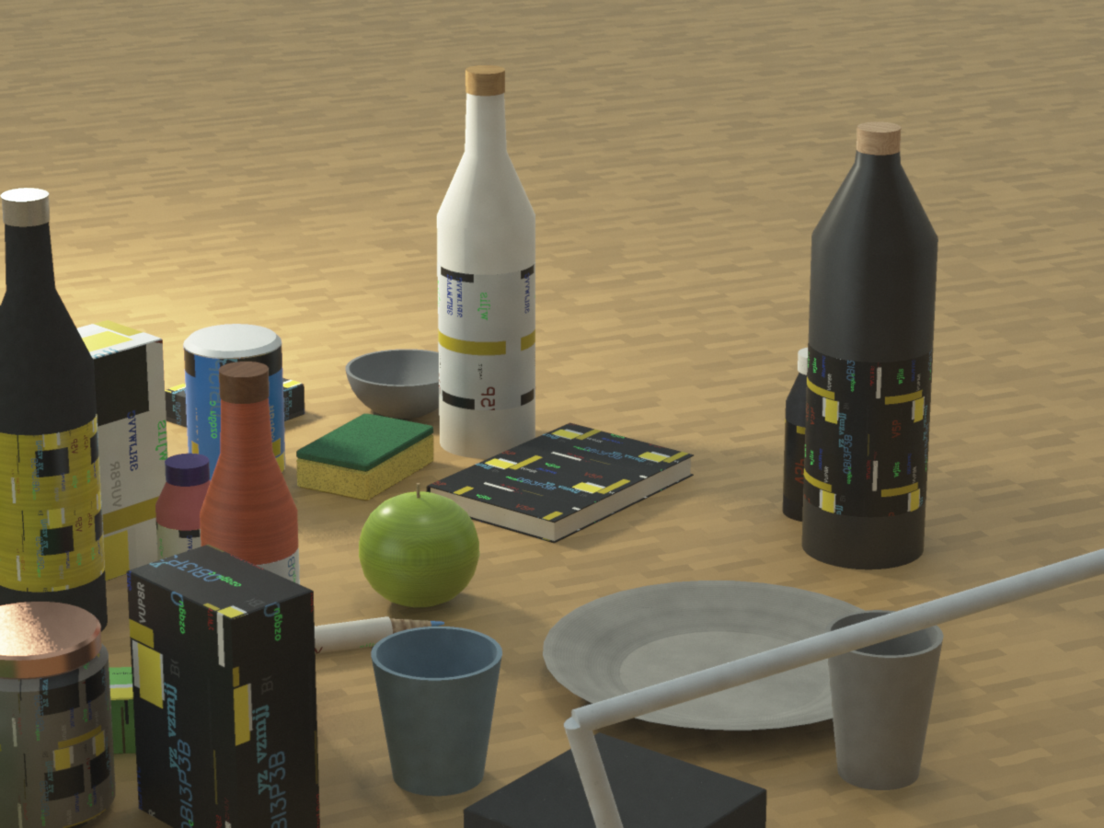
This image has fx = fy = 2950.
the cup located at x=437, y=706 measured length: 10 cm
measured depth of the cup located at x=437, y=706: 173 cm
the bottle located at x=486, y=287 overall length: 31 cm
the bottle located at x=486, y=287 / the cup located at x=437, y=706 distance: 59 cm
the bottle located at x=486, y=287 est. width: 7 cm
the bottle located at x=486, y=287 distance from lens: 225 cm
